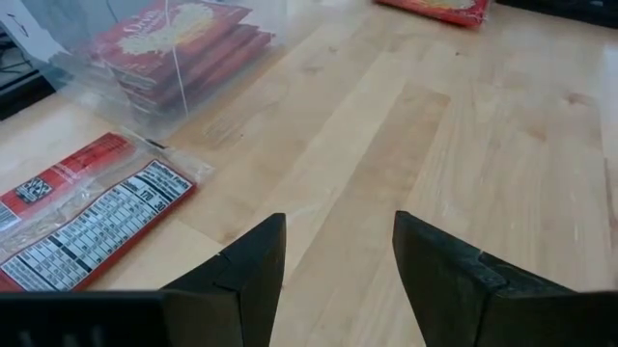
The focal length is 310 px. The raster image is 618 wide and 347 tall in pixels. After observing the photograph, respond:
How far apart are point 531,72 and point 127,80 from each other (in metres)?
0.413

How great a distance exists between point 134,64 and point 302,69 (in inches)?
7.01

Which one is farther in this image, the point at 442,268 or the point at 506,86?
the point at 506,86

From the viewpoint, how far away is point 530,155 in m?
0.274

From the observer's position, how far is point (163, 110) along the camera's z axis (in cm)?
26.2

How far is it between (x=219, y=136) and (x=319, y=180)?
0.327 feet

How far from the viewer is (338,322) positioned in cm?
18.3

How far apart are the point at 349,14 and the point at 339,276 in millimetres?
377

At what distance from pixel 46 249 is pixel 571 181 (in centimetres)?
38.1

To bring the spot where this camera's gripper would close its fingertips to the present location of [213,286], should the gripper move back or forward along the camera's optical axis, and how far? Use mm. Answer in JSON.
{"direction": "back", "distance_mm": 50}

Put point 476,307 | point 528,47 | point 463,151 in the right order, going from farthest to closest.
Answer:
1. point 528,47
2. point 463,151
3. point 476,307

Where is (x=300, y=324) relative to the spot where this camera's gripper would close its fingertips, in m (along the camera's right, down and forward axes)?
(-0.016, 0.067, 0.072)

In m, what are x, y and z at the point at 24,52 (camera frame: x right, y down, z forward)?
(-0.243, -0.105, 0.262)

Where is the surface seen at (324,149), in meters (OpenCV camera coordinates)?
(0.012, -0.023, 0.270)

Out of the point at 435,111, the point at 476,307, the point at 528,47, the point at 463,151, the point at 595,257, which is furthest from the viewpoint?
the point at 528,47

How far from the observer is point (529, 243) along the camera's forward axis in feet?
0.718

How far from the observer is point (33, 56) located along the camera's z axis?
0.261m

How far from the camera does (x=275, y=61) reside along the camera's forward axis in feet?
1.169

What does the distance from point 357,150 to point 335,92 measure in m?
0.085

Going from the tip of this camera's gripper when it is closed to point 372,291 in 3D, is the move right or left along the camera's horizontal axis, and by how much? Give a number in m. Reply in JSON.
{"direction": "right", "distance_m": 0.028}

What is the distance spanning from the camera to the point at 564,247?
21.8 centimetres

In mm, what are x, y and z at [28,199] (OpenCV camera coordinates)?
(-193, 15, 211)

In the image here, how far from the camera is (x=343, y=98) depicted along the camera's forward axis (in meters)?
0.317

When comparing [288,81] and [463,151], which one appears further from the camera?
[288,81]

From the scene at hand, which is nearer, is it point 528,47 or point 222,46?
point 222,46

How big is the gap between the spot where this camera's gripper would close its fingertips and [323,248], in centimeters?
10.7

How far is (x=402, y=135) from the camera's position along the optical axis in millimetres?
285
